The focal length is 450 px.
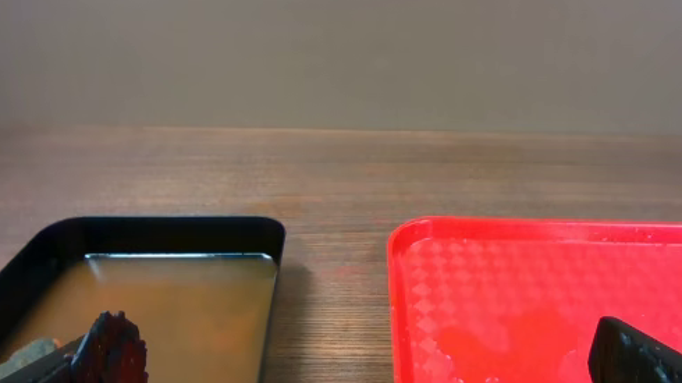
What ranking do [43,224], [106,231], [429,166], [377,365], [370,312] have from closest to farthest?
[377,365]
[370,312]
[106,231]
[43,224]
[429,166]

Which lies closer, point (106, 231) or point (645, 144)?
point (106, 231)

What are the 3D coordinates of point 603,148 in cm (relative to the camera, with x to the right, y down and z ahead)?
(34.2, -5.6, 56.6)

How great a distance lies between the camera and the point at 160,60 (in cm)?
57.7

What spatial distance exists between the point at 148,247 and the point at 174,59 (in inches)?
11.69

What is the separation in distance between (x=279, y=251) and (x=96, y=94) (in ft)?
1.329

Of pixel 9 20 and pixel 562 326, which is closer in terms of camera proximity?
pixel 562 326

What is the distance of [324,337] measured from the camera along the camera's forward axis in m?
0.311

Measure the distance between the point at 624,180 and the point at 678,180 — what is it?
2.60 inches

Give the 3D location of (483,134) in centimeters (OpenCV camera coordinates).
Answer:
(19.3, -7.7, 59.8)

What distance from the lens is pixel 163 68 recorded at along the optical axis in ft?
1.912

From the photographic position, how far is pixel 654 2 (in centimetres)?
50.8

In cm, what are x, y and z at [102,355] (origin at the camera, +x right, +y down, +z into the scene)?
(-4.4, 3.0, 8.6)

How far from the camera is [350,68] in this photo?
0.571 metres

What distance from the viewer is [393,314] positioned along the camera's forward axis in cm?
31.0

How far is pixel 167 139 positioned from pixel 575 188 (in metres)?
0.491

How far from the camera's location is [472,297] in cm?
33.7

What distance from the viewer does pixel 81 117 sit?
2.045ft

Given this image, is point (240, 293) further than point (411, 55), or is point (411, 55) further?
point (411, 55)

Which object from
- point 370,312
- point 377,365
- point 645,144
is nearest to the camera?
point 377,365

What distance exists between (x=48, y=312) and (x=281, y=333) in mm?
164

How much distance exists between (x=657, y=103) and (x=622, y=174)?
6.02 inches

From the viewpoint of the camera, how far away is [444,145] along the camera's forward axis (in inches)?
22.37
